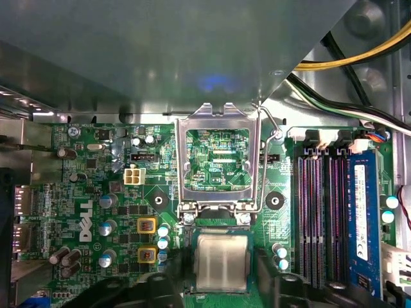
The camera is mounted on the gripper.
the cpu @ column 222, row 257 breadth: 3 centimetres
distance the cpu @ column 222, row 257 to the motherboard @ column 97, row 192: 9 centimetres
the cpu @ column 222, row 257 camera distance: 15 centimetres
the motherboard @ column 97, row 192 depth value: 16 centimetres
